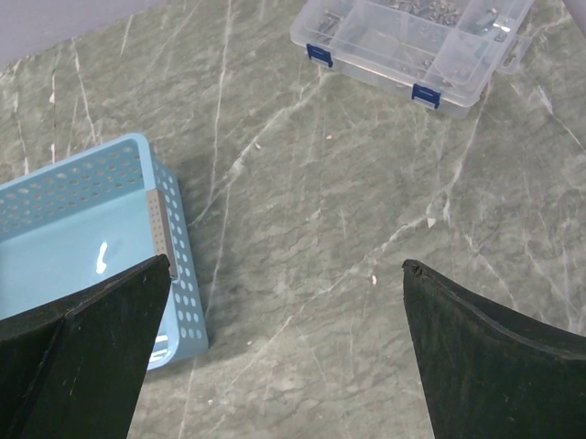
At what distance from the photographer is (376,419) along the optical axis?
327 millimetres

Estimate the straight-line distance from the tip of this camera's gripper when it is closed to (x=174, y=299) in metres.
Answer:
0.189

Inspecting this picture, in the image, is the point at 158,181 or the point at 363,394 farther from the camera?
the point at 158,181

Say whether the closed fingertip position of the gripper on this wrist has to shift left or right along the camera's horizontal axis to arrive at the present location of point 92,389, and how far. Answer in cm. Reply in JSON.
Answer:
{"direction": "left", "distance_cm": 4.5}

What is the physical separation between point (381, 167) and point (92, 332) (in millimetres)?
332

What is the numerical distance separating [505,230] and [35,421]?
1.180ft

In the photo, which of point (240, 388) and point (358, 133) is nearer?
point (240, 388)

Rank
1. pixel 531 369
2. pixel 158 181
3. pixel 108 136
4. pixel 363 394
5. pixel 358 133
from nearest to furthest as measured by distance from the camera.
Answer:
pixel 531 369, pixel 363 394, pixel 158 181, pixel 358 133, pixel 108 136

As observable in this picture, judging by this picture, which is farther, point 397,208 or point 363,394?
point 397,208

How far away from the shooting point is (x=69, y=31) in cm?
54.1

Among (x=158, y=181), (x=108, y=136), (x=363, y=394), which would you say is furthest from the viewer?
(x=108, y=136)

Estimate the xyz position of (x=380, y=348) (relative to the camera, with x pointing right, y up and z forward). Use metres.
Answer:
(0.076, -0.112, 0.342)

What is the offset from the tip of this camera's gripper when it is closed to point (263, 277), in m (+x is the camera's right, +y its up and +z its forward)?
(-0.025, -0.038, 0.236)

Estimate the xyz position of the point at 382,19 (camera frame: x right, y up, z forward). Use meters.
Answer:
(0.089, 0.199, 0.391)

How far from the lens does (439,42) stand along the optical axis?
36.5cm

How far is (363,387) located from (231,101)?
1.079 feet

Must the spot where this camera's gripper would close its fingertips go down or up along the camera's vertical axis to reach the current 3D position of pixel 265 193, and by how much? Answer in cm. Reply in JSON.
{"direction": "up", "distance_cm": 4.5}

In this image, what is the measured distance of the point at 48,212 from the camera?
442 mm

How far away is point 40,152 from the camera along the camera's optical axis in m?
0.502

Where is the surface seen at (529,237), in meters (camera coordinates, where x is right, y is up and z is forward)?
(0.205, -0.015, 0.340)

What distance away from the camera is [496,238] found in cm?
34.6

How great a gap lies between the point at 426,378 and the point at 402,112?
329 mm

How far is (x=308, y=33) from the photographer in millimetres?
405

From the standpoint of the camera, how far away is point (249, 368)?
1.194 ft

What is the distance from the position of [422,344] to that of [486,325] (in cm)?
4.4

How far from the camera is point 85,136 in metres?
0.492

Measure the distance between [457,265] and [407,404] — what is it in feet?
0.409
